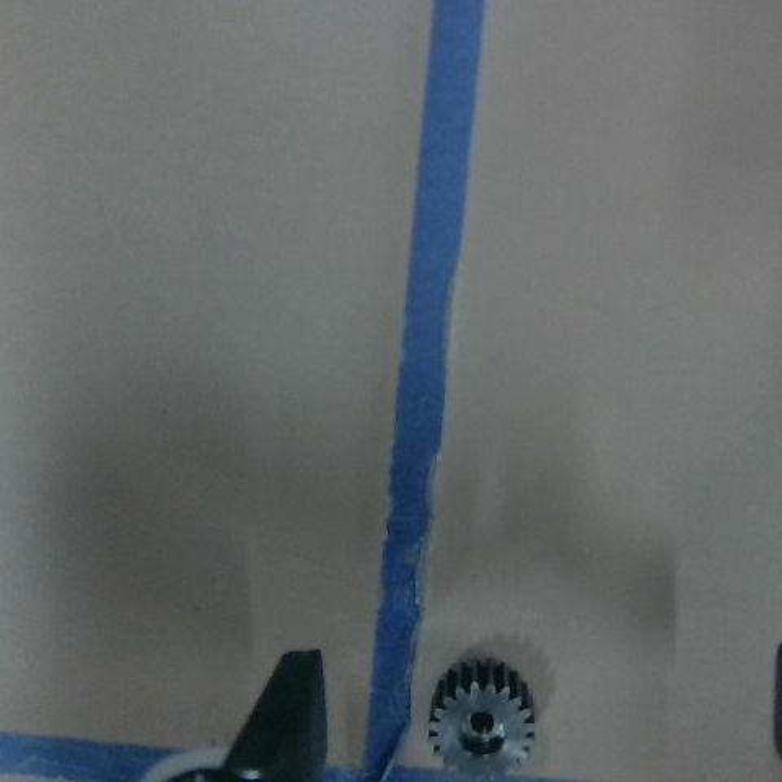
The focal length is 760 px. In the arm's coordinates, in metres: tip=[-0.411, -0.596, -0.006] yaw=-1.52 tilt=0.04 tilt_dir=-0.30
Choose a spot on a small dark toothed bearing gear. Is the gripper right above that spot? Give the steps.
Small dark toothed bearing gear: at (484, 717)
Going straight down, the gripper lands at: (544, 658)
Gap right in the image ≈ -0.012 m
Gap up in the image ≈ -0.009 m
Image right, in the arm's axes = (cos(yaw), sin(yaw)) = (cos(-1.52), sin(-1.52)) = (0.051, -0.999)
Image up, in the arm's axes = (-sin(yaw), cos(yaw)) = (0.999, 0.051)
Move = gap right × image right + gap up × image up = -0.012 × (0.051, -0.999) + (-0.009) × (0.999, 0.051) = (-0.010, 0.012) m
New position = tip + move = (-0.411, -0.596) + (-0.010, 0.012) = (-0.421, -0.584) m
Distance to move = √((-0.010)² + 0.012²) = 0.016 m
Lined up (within 0.02 m)? 0.016 < 0.02, so yes
